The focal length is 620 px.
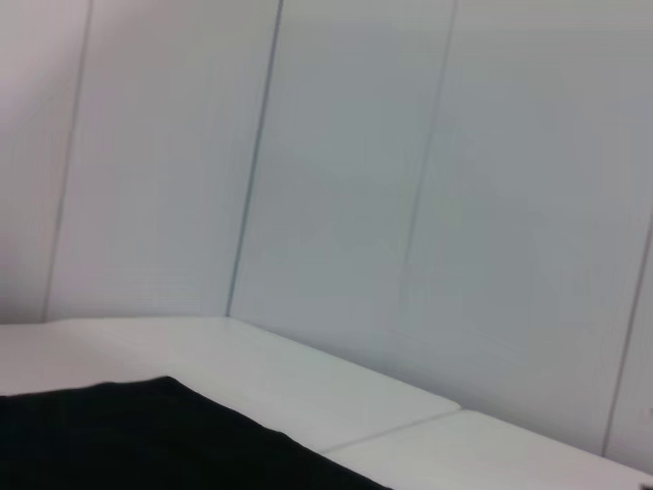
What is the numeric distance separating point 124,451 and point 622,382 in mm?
658

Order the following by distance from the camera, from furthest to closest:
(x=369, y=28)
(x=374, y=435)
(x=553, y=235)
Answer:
(x=369, y=28) > (x=553, y=235) > (x=374, y=435)

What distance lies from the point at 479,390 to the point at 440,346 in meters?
0.089

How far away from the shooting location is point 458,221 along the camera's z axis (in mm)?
998

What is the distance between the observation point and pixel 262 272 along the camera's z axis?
1208 mm

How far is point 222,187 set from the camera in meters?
1.178

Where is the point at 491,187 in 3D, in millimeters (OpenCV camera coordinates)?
(268, -95, 972)

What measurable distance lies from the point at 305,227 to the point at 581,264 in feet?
1.577

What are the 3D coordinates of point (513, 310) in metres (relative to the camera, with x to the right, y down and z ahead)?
(0.294, 0.095, 0.947)

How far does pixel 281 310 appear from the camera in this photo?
1.184m

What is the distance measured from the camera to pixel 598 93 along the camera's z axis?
0.897 m

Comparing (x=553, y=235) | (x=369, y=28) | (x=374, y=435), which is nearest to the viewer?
(x=374, y=435)

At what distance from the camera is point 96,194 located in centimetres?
103.0

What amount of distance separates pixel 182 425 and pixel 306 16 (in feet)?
2.634

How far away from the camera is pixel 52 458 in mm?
554

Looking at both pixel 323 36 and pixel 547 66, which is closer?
pixel 547 66

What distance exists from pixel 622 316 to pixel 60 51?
906 mm

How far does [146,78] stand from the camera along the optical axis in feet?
3.439

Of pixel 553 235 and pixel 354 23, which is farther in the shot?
pixel 354 23

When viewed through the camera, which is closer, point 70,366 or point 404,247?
point 70,366

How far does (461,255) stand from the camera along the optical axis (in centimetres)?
99.4

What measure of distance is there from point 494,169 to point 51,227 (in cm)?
70.1

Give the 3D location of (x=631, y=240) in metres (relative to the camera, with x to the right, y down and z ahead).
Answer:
(0.428, -0.011, 0.862)
